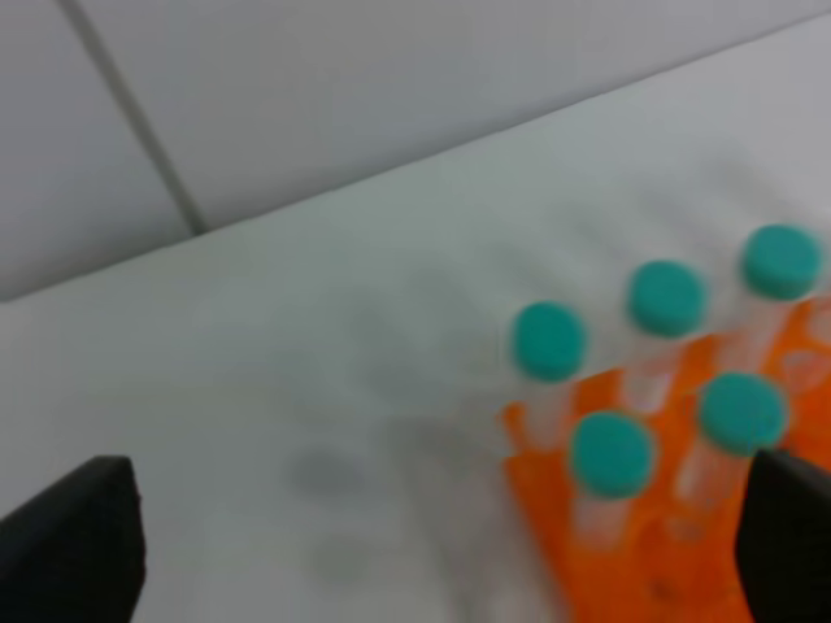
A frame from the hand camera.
The teal cap at (613,448), relative to the gripper: left side or right side?
a. right
b. left
a
The test tube rack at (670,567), relative to the gripper: left side or right side?
a. left
b. right
b
Distance from the jaw tips to the teal cap at (613,448) along the approach axis?
a. 5 cm
b. 11 cm
c. 16 cm
d. 7 cm
d
Would the gripper still be short of the test tube rack after advancing 21 cm in the direction it points?
a. No
b. Yes
a
